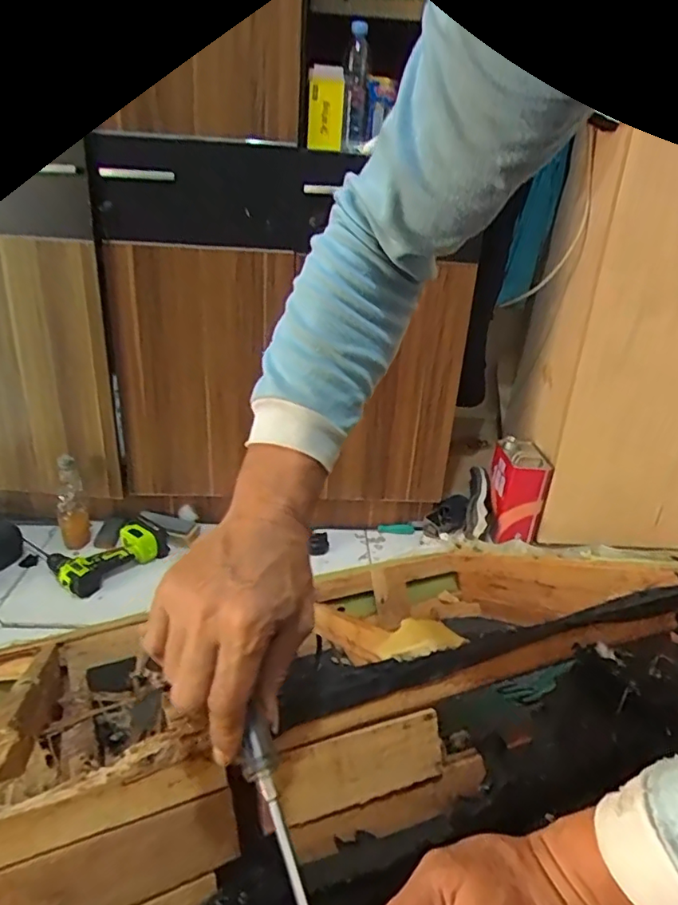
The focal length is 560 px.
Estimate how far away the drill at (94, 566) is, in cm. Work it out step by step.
Opposite edges: (48, 569), (169, 547)
Real size ≈ 27.2 cm
Size in the image = √((169 - 48)² + (569 - 547)²) = 123 px
Depth = focal length · real size / size in the image = 560 · 27.2 / 123 = 123.8 cm
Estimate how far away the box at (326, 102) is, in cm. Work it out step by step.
Opposite edges: (327, 65), (324, 151)
Real size ≈ 17.3 cm
Size in the image = √((327 - 324)² + (151 - 65)²) = 86 px
Depth = focal length · real size / size in the image = 560 · 17.3 / 86 = 112.7 cm
